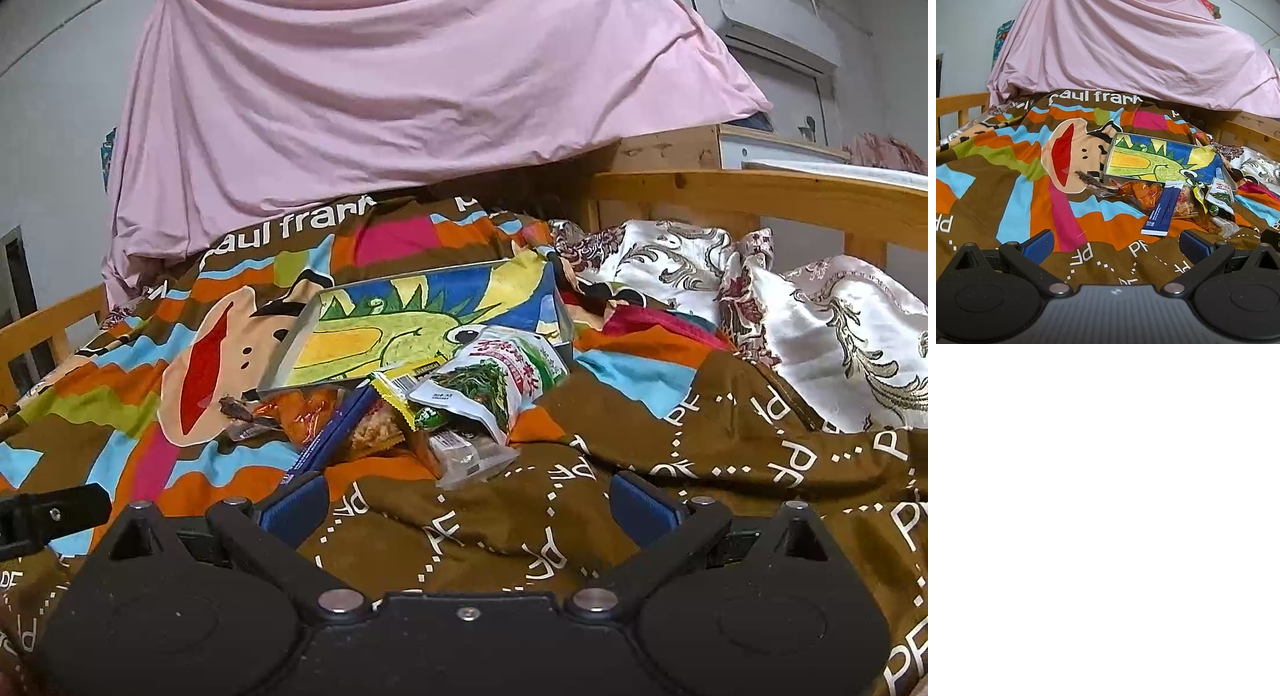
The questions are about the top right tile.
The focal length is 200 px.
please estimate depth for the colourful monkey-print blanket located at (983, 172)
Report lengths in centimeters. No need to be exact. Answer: I'd say 30 cm.
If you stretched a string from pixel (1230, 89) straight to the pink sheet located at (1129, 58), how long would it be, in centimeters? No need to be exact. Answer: Just about 48 cm.
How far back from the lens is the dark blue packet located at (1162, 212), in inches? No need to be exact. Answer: The depth is 13 in.
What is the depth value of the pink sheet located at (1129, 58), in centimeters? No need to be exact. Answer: The pink sheet located at (1129, 58) sits about 78 cm away.
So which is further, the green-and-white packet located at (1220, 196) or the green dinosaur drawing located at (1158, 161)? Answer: The green dinosaur drawing is further away.
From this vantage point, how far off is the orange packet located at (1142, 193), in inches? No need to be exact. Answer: Its depth is about 14 in.
